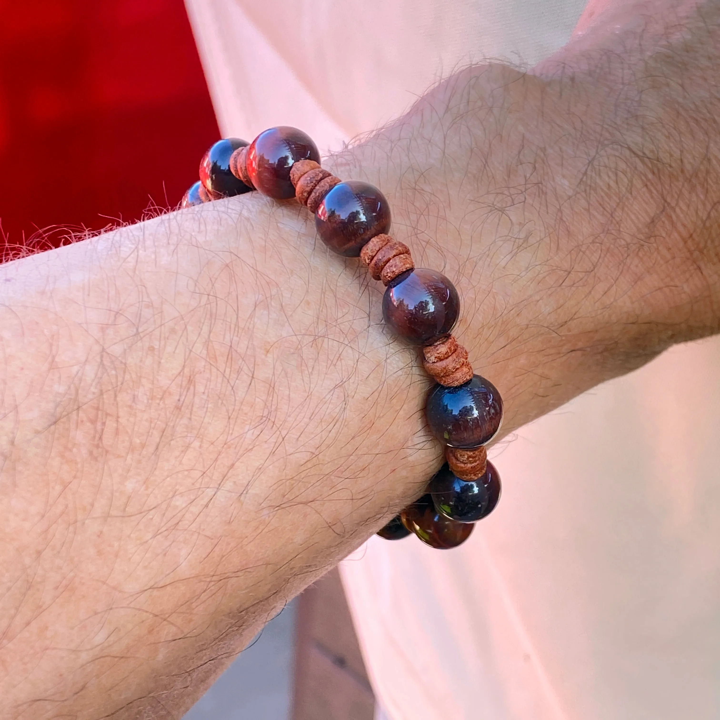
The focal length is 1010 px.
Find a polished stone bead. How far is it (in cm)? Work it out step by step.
Pixel: (464, 412)
Edges: (427, 419), (502, 407)
Apparent span = sqrt((502 - 427)^2 + (419 - 407)^2) = 76 px
Actual span ≈ 1.2 cm
Depth = focal length * actual span / apparent span = 1010 * 1.2 / 76 = 15.9 cm
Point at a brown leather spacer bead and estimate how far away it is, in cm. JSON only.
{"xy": [448, 363], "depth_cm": 16.3}
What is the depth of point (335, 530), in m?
0.165
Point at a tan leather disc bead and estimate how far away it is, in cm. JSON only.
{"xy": [387, 258], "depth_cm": 16.1}
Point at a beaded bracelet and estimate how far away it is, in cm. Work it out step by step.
Pixel: (402, 311)
Edges: (270, 129), (494, 504)
Apparent span = sqrt((494 - 270)^2 + (504 - 129)^2) = 437 px
Actual span ≈ 7.0 cm
Depth = focal length * actual span / apparent span = 1010 * 7.0 / 437 = 16.2 cm
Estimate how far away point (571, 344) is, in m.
0.185
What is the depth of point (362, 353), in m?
0.165
